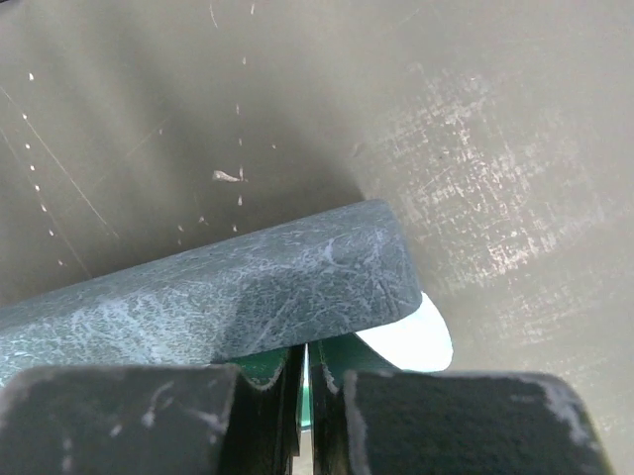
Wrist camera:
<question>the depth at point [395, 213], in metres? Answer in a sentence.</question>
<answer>The distance from the camera to point [395, 213] is 0.150 metres.</answer>
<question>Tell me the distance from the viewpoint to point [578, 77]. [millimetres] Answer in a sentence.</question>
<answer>The range from the camera to point [578, 77] is 134 millimetres.</answer>
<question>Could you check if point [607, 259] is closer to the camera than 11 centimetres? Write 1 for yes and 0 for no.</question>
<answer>0</answer>
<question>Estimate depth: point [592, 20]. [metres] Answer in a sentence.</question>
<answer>Seen from the camera, point [592, 20] lies at a depth of 0.130 metres.</answer>
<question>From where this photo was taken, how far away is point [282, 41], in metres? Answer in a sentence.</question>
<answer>The estimated depth of point [282, 41] from the camera is 0.141 metres.</answer>
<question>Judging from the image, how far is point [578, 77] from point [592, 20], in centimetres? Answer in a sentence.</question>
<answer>The actual distance between point [578, 77] and point [592, 20] is close to 1.8 centimetres.</answer>
